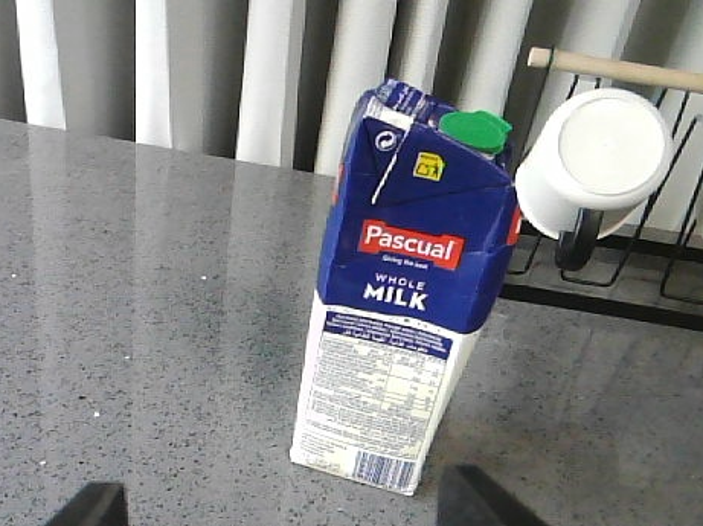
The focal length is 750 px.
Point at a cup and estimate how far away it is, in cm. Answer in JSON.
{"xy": [598, 156], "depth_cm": 51.9}
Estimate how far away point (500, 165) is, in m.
0.332
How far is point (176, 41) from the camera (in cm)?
73.0
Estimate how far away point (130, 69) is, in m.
0.794
